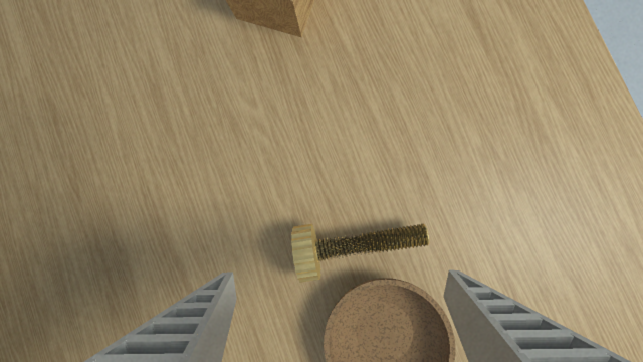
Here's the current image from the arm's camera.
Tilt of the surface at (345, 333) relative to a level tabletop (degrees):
33 deg
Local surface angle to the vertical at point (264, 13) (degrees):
0 deg
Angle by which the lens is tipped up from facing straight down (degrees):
6 deg
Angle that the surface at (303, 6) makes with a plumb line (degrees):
0 deg
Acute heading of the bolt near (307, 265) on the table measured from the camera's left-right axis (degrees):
9 deg
